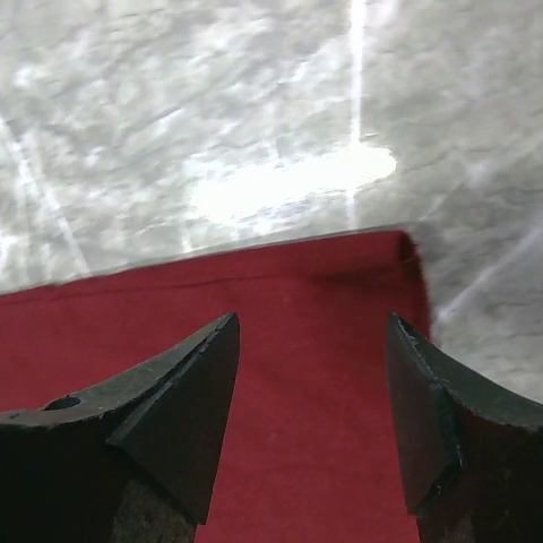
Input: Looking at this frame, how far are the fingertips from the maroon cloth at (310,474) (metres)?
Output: 0.092 metres
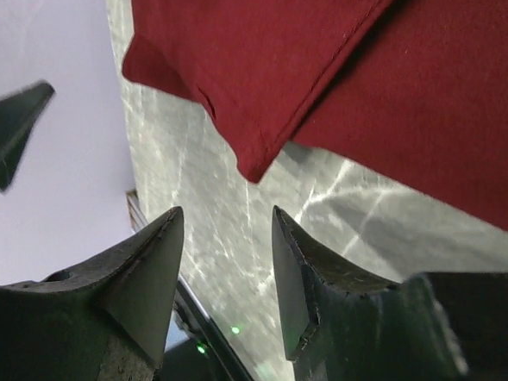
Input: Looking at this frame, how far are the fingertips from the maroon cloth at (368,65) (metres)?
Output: 0.082 metres
